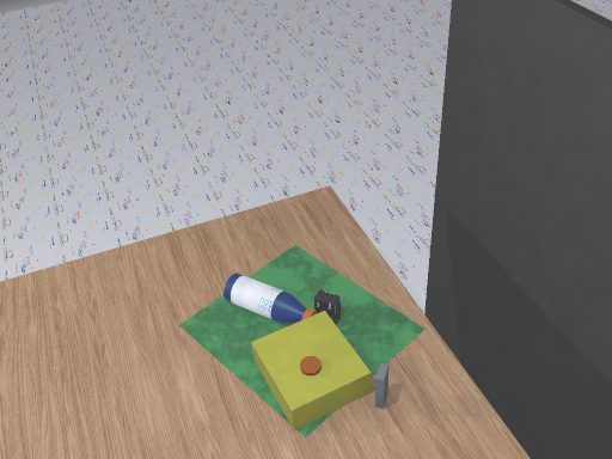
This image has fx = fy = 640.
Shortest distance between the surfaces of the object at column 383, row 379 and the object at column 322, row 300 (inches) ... 6.0
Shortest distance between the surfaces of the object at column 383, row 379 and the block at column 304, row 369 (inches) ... 0.5
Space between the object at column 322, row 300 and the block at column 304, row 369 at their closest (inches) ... 0.7
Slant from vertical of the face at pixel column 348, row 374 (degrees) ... 89
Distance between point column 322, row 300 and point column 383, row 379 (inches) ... 7.9
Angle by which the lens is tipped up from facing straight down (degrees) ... 50
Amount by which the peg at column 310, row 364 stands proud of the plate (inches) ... 0.3
